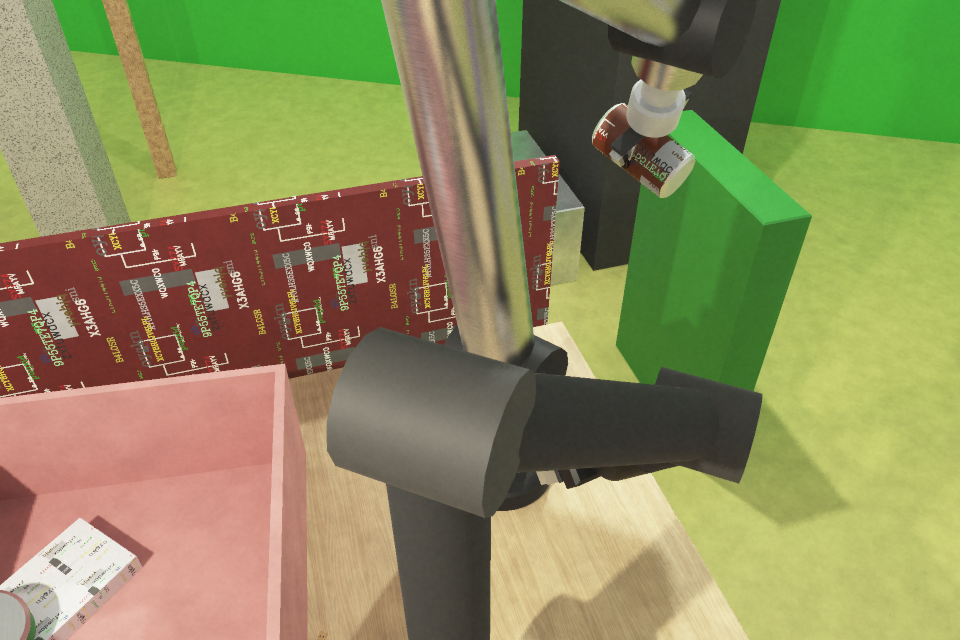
Guess how far the spot at pixel x=222, y=633 is from the lens. No need to be exact. Answer in a sentence. It's roughly 85 centimetres from the lens.
Can you tell if the spot at pixel x=474, y=469 is closer to the camera than the spot at pixel x=84, y=247? Yes.
Which sits in front relative to the camera, the can at x=650, y=154 or the spot at pixel x=25, y=148? Answer in a sentence. The can at x=650, y=154 is closest.
farther from camera: the spot at pixel x=818, y=107 than the spot at pixel x=33, y=421? Yes.
